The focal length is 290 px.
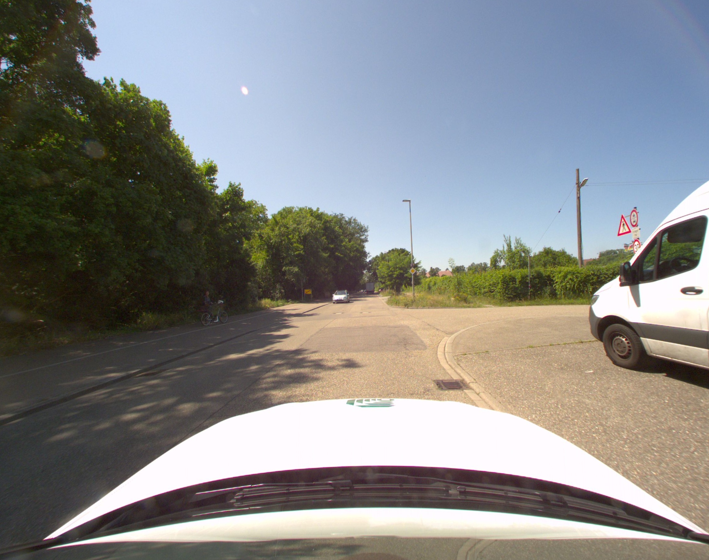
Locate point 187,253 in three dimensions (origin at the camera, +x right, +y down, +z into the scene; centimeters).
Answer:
(-818, -126, 1484)

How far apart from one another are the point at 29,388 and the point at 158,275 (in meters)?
8.69

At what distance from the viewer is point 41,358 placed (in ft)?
27.0

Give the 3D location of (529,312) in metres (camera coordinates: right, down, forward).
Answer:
(7.71, 1.42, 12.59)

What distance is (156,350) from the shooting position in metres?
9.01

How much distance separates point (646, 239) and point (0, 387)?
11087 millimetres

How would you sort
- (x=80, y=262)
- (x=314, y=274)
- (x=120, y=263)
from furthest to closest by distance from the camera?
(x=314, y=274) > (x=120, y=263) > (x=80, y=262)

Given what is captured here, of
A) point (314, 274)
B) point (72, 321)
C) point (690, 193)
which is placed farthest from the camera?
point (314, 274)

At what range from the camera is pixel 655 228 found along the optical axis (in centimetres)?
385

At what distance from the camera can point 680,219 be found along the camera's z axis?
11.5 feet

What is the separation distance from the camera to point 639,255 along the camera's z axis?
4.11m

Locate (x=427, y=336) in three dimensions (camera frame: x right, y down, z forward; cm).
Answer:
(214, 162, 845)

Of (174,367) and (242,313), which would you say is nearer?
(174,367)

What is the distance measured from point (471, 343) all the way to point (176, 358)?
25.3 feet

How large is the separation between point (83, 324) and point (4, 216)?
29.2 feet

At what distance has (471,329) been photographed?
890 centimetres

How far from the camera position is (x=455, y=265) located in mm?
21323

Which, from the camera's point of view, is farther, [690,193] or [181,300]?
[181,300]

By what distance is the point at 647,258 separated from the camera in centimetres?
405

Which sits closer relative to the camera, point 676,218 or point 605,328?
point 676,218

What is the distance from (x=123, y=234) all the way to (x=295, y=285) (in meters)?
30.4

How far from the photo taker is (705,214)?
127 inches

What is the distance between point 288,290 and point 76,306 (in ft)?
90.3
